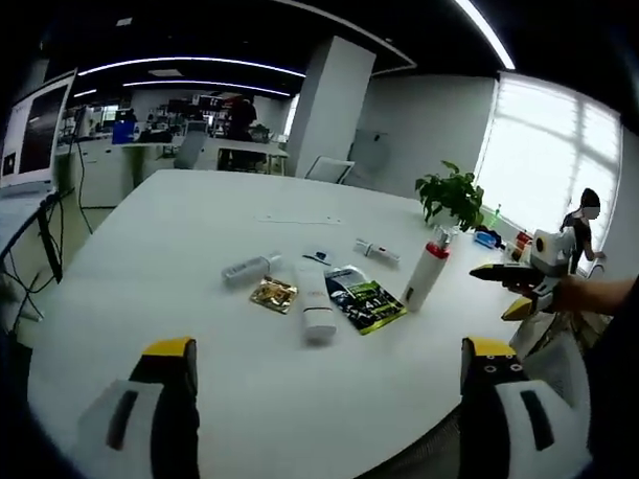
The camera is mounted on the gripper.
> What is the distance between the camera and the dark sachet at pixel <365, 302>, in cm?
About 36.8 cm.
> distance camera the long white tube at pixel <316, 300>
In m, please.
The camera is 0.311 m from the long white tube at pixel <316, 300>.
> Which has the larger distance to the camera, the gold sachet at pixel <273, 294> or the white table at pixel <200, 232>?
The white table is more distant.
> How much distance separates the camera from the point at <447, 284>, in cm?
About 50.2 cm.
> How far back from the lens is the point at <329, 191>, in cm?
108.9 cm.
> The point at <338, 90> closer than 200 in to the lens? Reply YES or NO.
YES.
